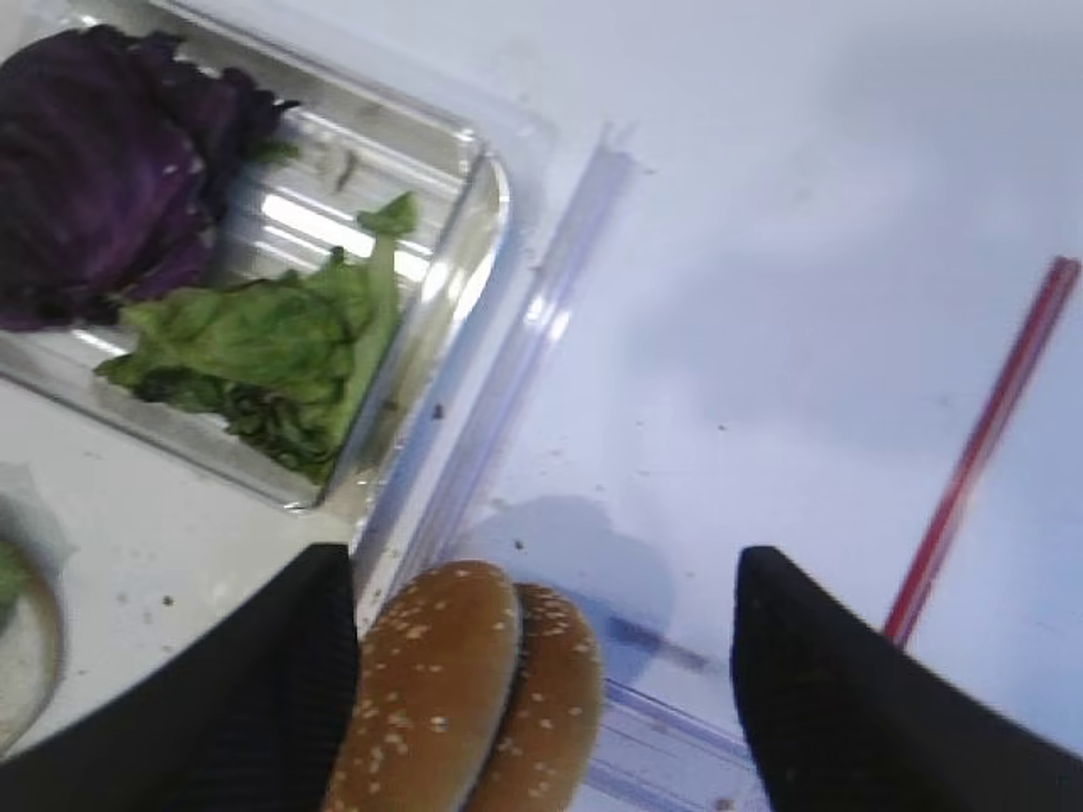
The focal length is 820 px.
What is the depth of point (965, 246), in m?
0.31
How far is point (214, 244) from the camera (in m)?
0.31
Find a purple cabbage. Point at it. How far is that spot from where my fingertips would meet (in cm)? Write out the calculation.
Where the fingertips would meet: pixel (544, 609), depth ~ 11.9 cm
Purple cabbage: pixel (126, 144), depth ~ 27.6 cm
Forward = object depth - fingertip depth = 27.6 - 11.9 = 15.7 cm
Right of the fingertips ~ -13.9 cm
Down from the fingertips ~ -11.1 cm
Total distance = sqrt(forward**2 + right**2 + down**2) = sqrt(15.7**2 + (-13.9)**2 + (-11.1)**2) = 23.7 cm
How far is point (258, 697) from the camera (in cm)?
8.4
